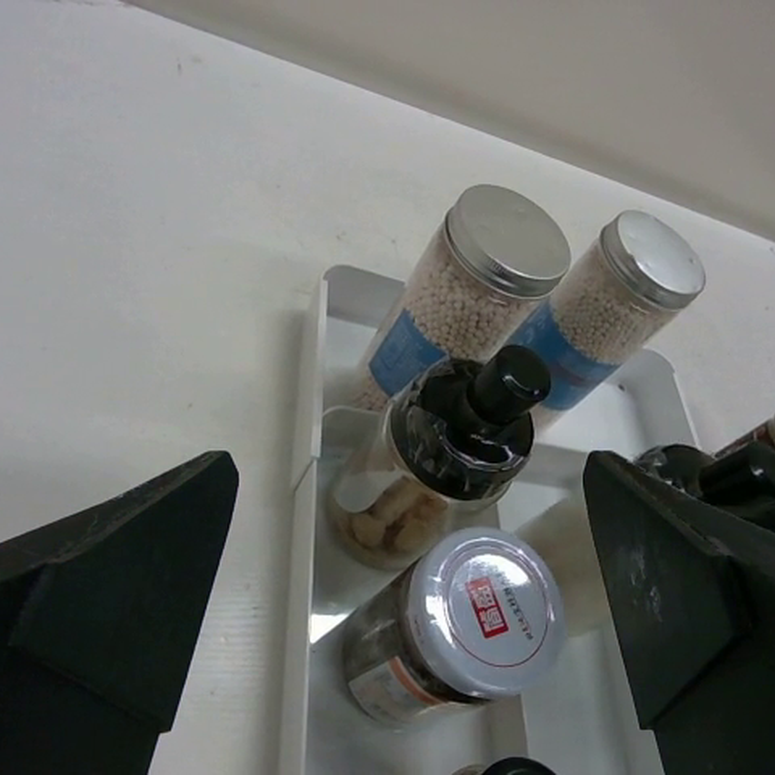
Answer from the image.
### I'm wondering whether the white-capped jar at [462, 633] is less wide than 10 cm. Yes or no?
yes

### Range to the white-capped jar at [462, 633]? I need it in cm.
Somewhere near 21.9 cm.

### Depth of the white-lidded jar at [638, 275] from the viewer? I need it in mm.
The depth is 306 mm.

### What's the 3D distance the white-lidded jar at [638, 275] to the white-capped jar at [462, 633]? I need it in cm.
I get 18.9 cm.

